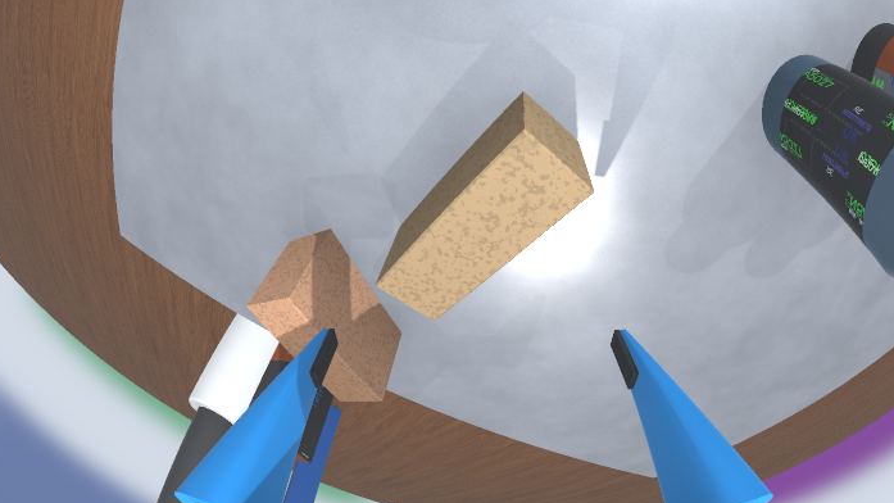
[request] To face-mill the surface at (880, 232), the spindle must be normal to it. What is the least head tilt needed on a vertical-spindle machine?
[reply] approx. 89°
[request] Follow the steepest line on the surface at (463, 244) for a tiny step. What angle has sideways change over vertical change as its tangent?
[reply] approx. 90°
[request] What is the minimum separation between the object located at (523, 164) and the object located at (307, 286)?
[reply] approx. 4 cm
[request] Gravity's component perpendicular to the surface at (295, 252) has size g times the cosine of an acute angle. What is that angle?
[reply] approx. 90°
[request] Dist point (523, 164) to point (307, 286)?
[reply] approx. 11 cm
